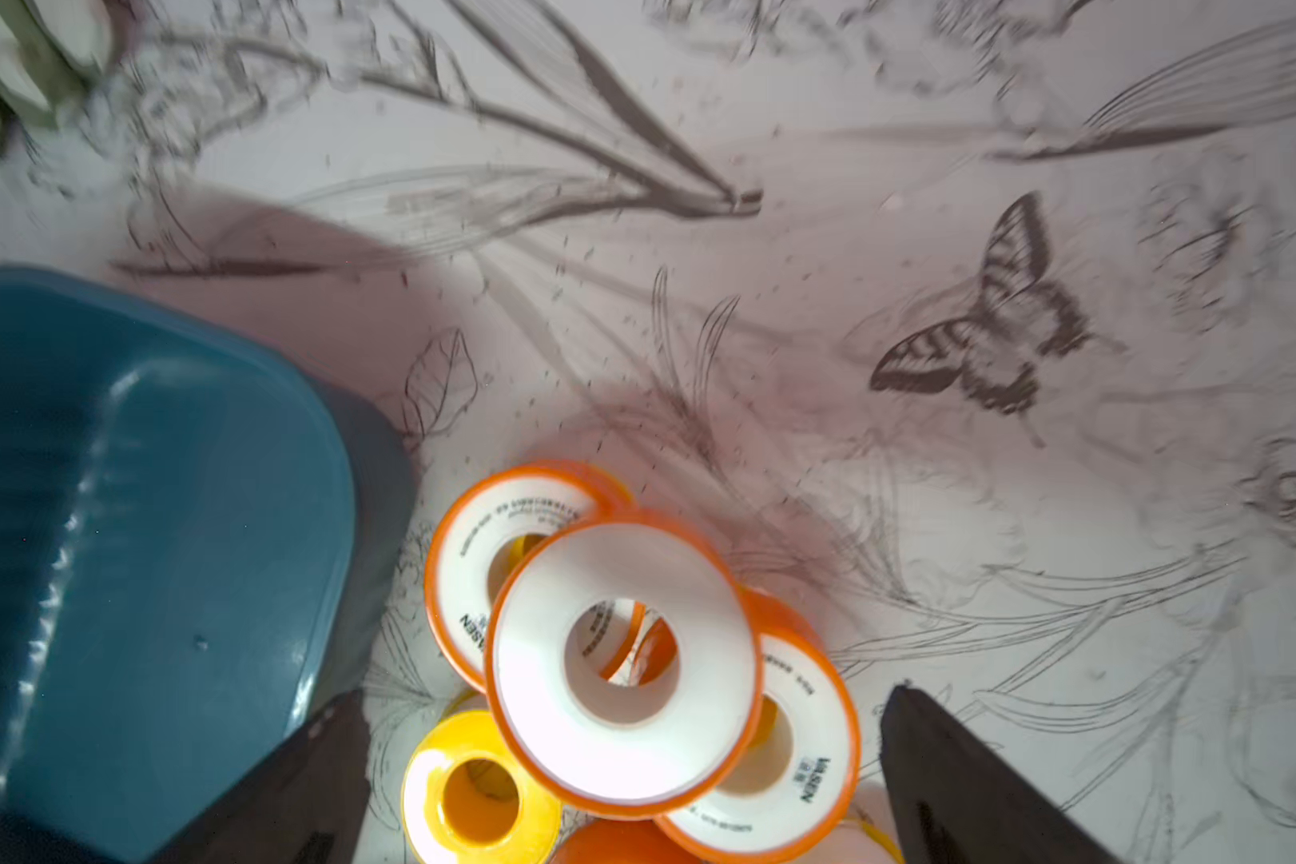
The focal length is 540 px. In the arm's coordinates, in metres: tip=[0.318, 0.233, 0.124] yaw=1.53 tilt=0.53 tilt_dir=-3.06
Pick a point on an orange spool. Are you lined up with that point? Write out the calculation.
Orange spool: pixel (620, 862)
Going straight down, the gripper lands at: (644, 612)
Gap right in the image ≈ -0.008 m
Gap up in the image ≈ -0.086 m
Image right, in the arm's axes = (cos(yaw), sin(yaw)) = (cos(1.53), sin(1.53)) = (0.041, 0.999)
Image up, in the arm's axes = (-sin(yaw), cos(yaw)) = (-0.999, 0.041)
Move = gap right × image right + gap up × image up = -0.008 × (0.041, 0.999) + (-0.086) × (-0.999, 0.041) = (0.086, -0.012) m
Goal = tip + move = (0.318, 0.233) + (0.086, -0.012) = (0.404, 0.221) m
Length of the move = √(0.086² + (-0.012)²) = 0.087 m
Lined up (within 0.02 m)? 0.087 ≥ 0.02, so no
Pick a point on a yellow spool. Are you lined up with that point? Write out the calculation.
Yellow spool: pixel (482, 818)
Going straight down, the gripper lands at: (644, 612)
Gap right in the image ≈ -0.057 m
Gap up in the image ≈ -0.074 m
Image right, in the arm's axes = (cos(yaw), sin(yaw)) = (cos(1.53), sin(1.53)) = (0.041, 0.999)
Image up, in the arm's axes = (-sin(yaw), cos(yaw)) = (-0.999, 0.041)
Move = gap right × image right + gap up × image up = -0.057 × (0.041, 0.999) + (-0.074) × (-0.999, 0.041) = (0.072, -0.060) m
Goal = tip + move = (0.318, 0.233) + (0.072, -0.060) = (0.390, 0.173) m
Length of the move = √(0.072² + (-0.060)²) = 0.094 m
Lined up (within 0.02 m)? 0.094 ≥ 0.02, so no
